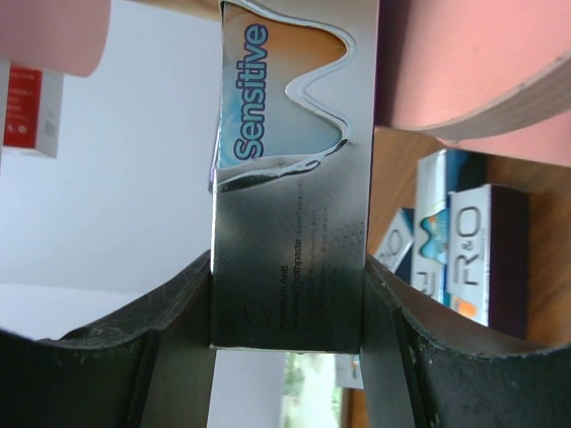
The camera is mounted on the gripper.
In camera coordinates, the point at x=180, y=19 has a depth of 19.9 inches.
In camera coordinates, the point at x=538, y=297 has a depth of 11.2 inches.
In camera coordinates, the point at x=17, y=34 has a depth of 7.1 inches.
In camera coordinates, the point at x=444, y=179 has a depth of 13.7 inches.
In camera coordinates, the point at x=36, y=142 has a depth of 10.0 inches.
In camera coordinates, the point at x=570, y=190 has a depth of 10.6 inches.
